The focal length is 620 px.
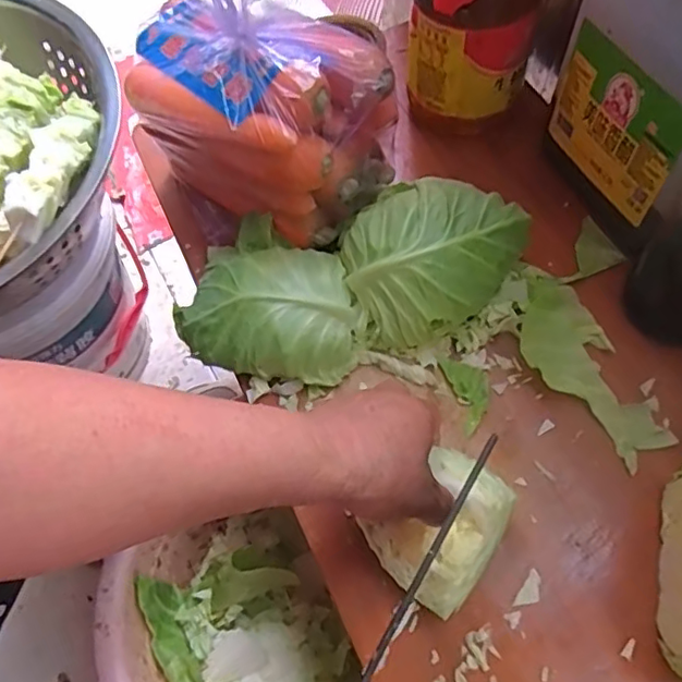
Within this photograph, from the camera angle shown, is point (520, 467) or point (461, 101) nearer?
point (520, 467)

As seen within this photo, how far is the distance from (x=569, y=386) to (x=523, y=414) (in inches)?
1.59

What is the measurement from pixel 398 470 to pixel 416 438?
0.026 metres

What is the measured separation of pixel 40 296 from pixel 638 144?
502mm

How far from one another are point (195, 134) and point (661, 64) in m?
0.335

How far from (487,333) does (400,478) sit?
201 millimetres

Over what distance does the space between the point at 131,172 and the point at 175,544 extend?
0.579 meters

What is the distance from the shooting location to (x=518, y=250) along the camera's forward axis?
49.3 cm

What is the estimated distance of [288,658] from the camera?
1.820ft

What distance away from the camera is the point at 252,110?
0.436 metres

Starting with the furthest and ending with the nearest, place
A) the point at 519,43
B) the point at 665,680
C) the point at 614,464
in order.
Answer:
the point at 519,43 > the point at 614,464 > the point at 665,680

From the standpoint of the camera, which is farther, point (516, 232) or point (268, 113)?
point (516, 232)

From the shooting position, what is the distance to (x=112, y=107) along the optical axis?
1.628 ft

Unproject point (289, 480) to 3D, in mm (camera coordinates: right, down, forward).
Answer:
(-25, 68, 303)

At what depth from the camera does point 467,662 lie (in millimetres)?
396

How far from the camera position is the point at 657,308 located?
475 millimetres

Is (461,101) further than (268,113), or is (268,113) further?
(461,101)

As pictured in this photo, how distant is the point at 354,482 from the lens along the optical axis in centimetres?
32.2

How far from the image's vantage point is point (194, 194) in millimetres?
581

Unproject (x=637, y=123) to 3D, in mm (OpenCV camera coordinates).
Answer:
(217, -159, 456)

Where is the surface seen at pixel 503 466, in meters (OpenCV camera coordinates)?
(0.118, 0.091, 0.452)

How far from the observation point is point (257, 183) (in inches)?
19.12

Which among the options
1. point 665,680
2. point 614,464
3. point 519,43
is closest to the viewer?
point 665,680
